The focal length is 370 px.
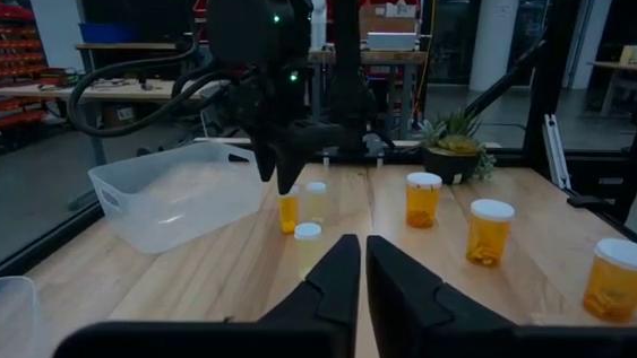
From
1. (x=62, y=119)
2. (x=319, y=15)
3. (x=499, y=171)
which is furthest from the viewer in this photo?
(x=62, y=119)

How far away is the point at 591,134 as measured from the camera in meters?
3.743

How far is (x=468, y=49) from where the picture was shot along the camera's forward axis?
17.283 feet

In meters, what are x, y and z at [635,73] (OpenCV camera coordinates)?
(3.962, -1.317, 4.416)

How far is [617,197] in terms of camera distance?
2.355 ft

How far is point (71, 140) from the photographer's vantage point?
14.853 feet

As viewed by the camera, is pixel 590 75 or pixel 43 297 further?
pixel 590 75

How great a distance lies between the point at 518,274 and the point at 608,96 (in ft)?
18.464

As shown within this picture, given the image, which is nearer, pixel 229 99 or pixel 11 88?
pixel 229 99

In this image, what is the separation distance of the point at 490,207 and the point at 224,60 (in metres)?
0.314

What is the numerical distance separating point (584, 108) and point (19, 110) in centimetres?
726.4

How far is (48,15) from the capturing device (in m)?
4.861

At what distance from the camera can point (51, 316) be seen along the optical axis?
342mm

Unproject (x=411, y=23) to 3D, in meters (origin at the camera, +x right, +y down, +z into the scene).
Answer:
(0.745, -1.249, 2.934)

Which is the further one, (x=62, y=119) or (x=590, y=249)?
(x=62, y=119)

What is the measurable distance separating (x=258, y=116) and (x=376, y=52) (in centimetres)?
217.6

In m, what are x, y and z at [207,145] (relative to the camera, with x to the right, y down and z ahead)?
(-0.184, -0.056, 0.620)

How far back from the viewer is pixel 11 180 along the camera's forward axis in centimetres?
328.6

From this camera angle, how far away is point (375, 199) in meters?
0.587

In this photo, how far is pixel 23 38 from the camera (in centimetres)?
464.4

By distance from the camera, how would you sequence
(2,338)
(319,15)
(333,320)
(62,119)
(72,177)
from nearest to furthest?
(333,320)
(2,338)
(319,15)
(72,177)
(62,119)

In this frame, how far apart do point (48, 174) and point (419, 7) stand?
3635 mm

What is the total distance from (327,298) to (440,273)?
366mm
